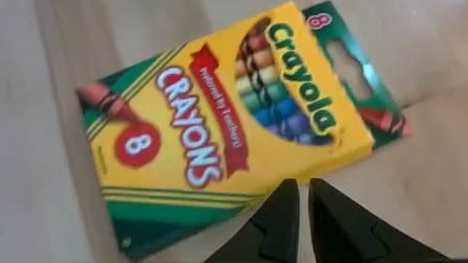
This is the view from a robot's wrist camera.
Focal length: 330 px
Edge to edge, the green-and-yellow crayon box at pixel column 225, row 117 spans 9 centimetres.
